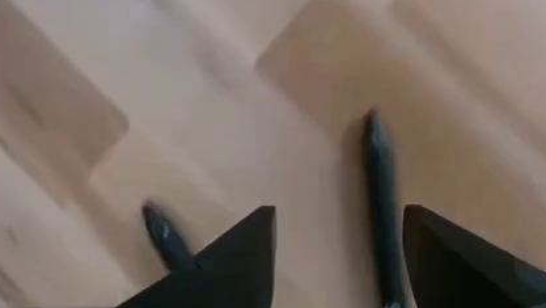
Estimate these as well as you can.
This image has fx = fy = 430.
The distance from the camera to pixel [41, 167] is 6.7 inches.
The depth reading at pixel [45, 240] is 6.7 inches.
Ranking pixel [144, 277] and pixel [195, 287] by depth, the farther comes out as pixel [144, 277].
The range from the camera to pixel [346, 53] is 5.8 inches.
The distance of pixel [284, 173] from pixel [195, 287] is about 3.5 inches.
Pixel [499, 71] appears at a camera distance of 5.5 inches.
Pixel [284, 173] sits 6.0 inches from the camera.
